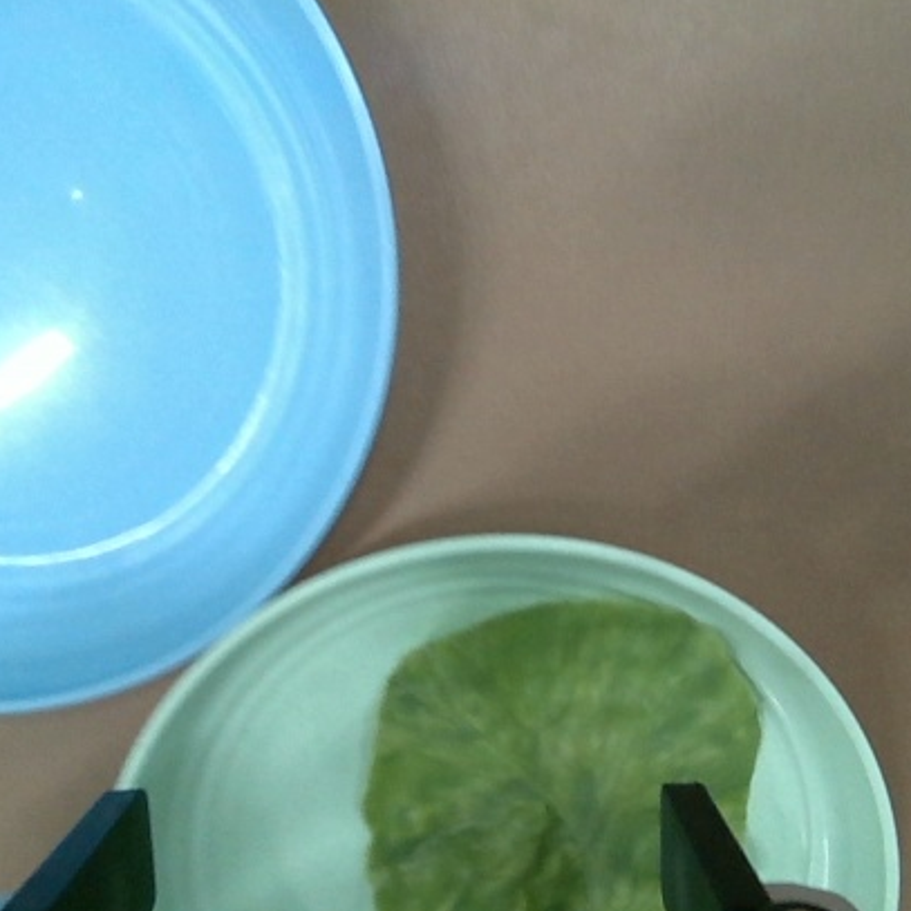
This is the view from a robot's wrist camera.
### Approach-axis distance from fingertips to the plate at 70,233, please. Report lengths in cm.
4.6 centimetres

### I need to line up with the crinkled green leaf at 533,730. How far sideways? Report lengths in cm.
right 2.8 centimetres

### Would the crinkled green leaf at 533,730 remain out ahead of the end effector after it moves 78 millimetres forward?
no

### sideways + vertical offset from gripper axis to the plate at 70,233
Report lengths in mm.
left 79 millimetres; up 112 millimetres

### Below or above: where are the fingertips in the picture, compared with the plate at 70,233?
below

